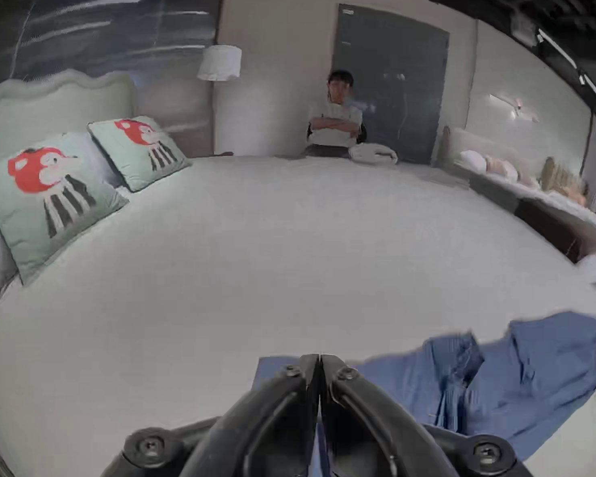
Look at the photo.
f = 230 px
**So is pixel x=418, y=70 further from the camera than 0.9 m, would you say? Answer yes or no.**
yes

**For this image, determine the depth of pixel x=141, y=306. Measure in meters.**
approximately 0.25 m

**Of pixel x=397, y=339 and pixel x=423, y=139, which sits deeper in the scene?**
pixel x=423, y=139

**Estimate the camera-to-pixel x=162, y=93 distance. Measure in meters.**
approximately 1.45 m

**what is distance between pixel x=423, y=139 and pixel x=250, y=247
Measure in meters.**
approximately 2.98 m

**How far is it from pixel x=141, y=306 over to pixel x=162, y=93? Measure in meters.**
approximately 1.98 m

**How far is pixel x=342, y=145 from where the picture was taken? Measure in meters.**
approximately 1.49 m

